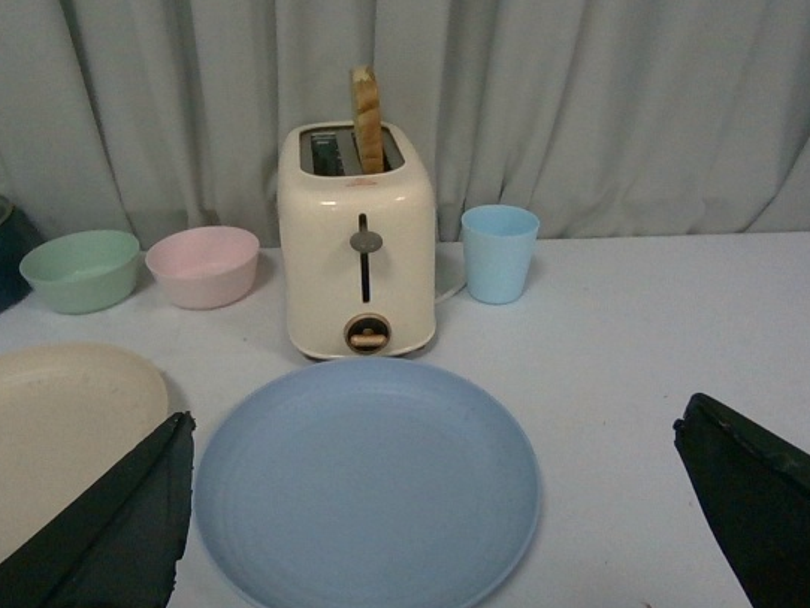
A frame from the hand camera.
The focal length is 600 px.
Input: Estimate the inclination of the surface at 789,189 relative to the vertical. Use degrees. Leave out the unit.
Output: 12
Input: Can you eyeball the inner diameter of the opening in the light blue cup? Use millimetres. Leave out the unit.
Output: 75
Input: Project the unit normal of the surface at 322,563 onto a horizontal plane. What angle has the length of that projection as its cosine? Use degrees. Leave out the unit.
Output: 89
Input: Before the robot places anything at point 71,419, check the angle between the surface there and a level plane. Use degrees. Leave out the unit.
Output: 1
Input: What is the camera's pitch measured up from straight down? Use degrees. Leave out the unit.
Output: 58
